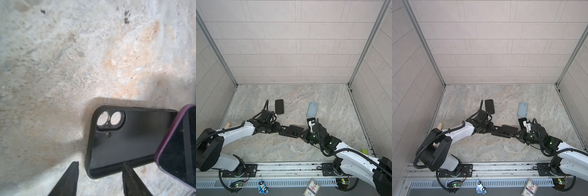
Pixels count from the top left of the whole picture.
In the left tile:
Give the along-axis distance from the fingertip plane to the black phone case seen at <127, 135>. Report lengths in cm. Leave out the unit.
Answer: 4.0
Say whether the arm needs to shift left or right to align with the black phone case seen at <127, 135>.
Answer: right
